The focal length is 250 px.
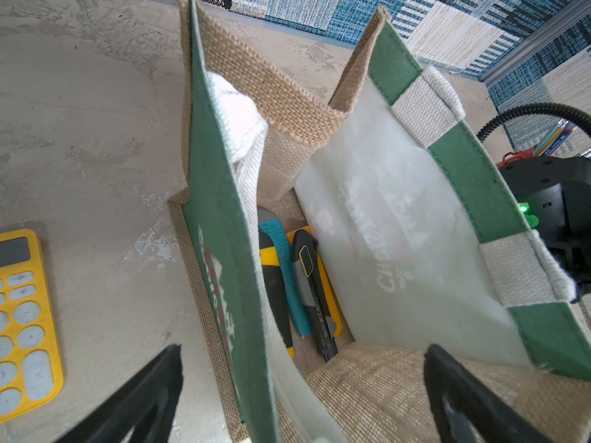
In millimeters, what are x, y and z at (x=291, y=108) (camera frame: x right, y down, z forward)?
(-2, -51, 119)

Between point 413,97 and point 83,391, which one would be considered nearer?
point 413,97

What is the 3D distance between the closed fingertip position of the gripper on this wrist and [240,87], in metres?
0.11

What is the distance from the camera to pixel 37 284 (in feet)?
0.75

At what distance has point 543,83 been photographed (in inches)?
24.94

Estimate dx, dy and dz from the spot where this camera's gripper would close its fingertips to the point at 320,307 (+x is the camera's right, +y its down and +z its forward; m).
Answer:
(0.028, 0.052, 0.215)

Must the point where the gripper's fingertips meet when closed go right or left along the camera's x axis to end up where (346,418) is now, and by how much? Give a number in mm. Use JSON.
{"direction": "right", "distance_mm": 30}

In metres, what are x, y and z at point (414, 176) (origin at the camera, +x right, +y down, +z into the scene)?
(0.093, -0.033, 0.188)

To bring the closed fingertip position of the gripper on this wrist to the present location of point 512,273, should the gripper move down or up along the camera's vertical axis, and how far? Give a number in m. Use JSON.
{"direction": "up", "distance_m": 0.019}

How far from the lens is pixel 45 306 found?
227 mm

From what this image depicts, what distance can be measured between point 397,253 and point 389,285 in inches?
1.34

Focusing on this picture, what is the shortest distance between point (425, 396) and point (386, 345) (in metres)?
0.10

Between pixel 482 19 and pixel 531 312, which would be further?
pixel 482 19

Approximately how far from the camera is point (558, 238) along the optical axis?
0.673ft

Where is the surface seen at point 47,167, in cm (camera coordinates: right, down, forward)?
(-25.6, -5.3, 26.6)

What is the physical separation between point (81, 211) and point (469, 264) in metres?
0.36

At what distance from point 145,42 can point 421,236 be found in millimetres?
419

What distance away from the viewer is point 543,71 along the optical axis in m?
0.63

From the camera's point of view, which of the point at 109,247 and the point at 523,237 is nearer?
the point at 523,237

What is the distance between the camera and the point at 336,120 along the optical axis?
0.12 metres

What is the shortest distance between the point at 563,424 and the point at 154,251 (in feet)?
1.07

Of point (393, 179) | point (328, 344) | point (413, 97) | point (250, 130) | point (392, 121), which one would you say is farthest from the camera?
point (328, 344)

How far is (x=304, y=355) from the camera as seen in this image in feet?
1.00

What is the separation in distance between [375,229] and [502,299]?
110mm

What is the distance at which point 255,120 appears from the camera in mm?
119

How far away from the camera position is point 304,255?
0.32 m

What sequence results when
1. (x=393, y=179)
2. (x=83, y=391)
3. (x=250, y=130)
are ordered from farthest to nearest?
(x=83, y=391), (x=393, y=179), (x=250, y=130)
